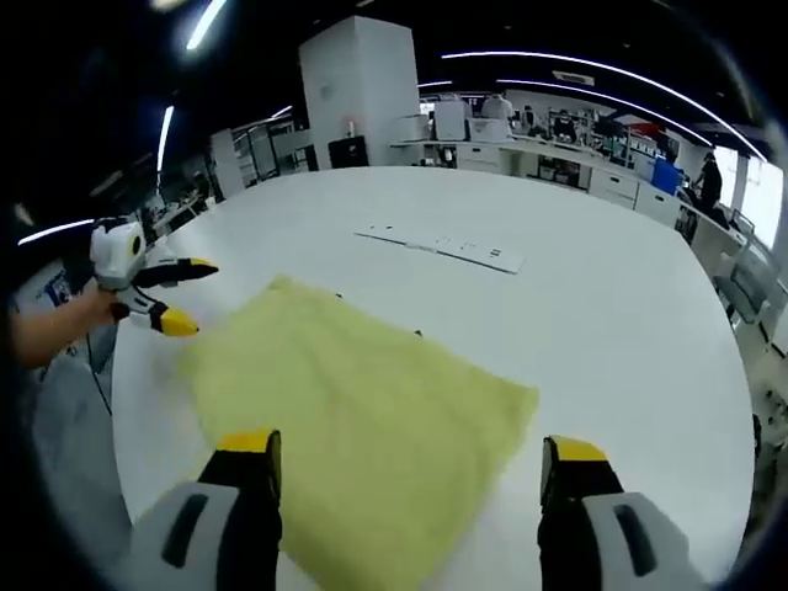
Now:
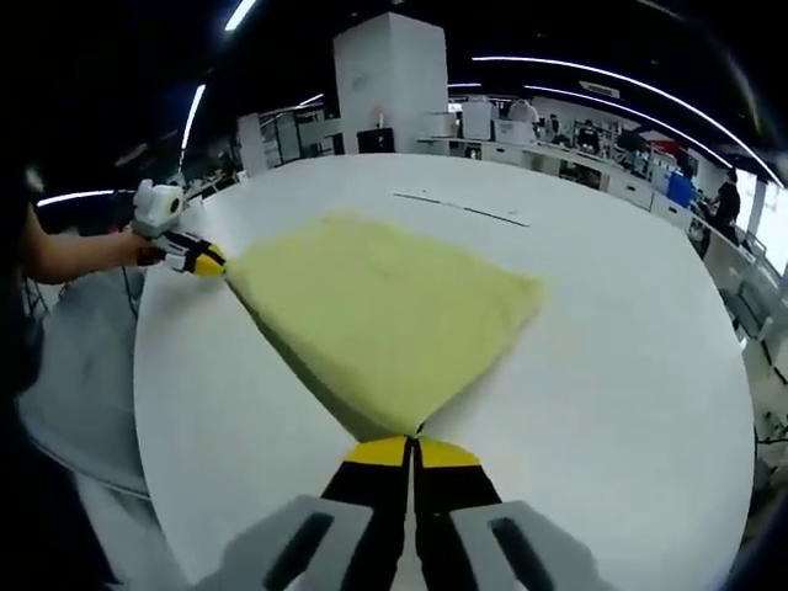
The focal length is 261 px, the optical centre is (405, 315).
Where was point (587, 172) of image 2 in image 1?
[567, 164]
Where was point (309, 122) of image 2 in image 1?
[283, 133]
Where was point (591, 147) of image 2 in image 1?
[568, 136]
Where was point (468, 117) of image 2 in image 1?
[441, 118]
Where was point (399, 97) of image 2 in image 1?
[368, 103]
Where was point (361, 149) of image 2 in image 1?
[333, 161]
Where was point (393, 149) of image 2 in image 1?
[365, 158]
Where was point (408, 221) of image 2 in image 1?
[368, 280]
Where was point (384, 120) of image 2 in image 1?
[355, 127]
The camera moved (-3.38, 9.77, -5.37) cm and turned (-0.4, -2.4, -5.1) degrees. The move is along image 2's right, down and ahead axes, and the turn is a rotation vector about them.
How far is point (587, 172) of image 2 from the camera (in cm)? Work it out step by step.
In image 1: (567, 164)
Lens distortion: too large to triangulate
Depth ≈ 324.1 cm
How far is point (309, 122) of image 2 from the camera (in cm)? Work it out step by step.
In image 1: (283, 133)
Lens distortion: too large to triangulate
Depth ≈ 464.4 cm
